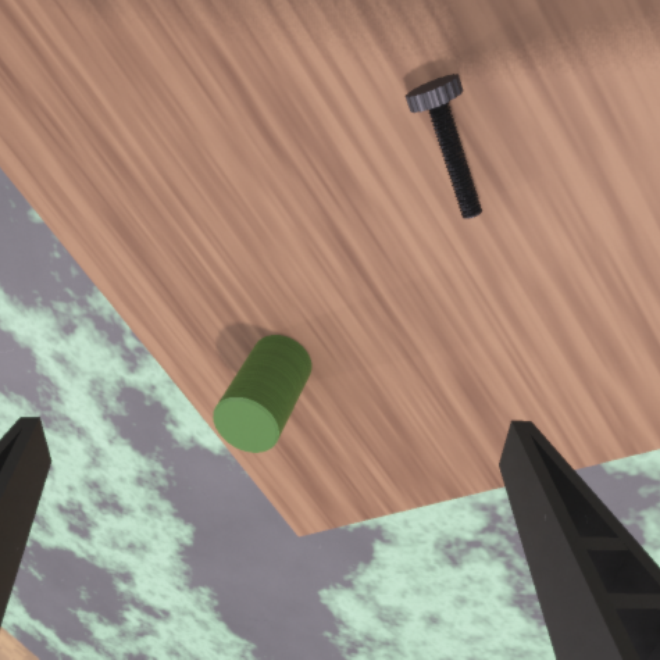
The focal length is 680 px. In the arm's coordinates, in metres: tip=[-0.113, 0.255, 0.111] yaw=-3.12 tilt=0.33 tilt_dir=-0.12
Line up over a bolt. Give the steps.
Bolt: pixel (448, 136)
Where the gripper would land: (416, 157)
Gap right in the picture ≈ 0.011 m
Gap up in the picture ≈ 0.014 m
Picture right, in the arm's axes = (cos(yaw), sin(yaw)) = (cos(-3.12), sin(-3.12)) = (-1.000, -0.022)
Picture up, in the arm's axes = (-sin(yaw), cos(yaw)) = (0.022, -1.000)
Move = gap right * picture right + gap up * picture up = 0.011 * (-1.000, -0.022) + 0.014 * (0.022, -1.000) = (-0.011, -0.014) m
Goal = tip + move = (-0.113, 0.255) + (-0.011, -0.014) = (-0.124, 0.241) m
Length of the move = sqrt((-0.011)^2 + (-0.014)^2) = 0.018 m
Lined up to begin with (within 0.02 m)? 0.018 < 0.02, so yes
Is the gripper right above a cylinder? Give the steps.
Cylinder: pixel (263, 393)
Where the gripper would land: (416, 157)
Gap right in the picture ≈ -0.047 m
Gap up in the picture ≈ -0.096 m
Picture right, in the arm's axes = (cos(yaw), sin(yaw)) = (cos(-3.12), sin(-3.12)) = (-1.000, -0.022)
Picture up, in the arm's axes = (-sin(yaw), cos(yaw)) = (0.022, -1.000)
Move = gap right * picture right + gap up * picture up = -0.047 * (-1.000, -0.022) + (-0.096) * (0.022, -1.000) = (0.045, 0.097) m
Goal = tip + move = (-0.113, 0.255) + (0.045, 0.097) = (-0.068, 0.352) m
Length of the move = sqrt(0.045^2 + 0.097^2) = 0.107 m
Lined up (within 0.02 m)? 0.107 >= 0.02, so no
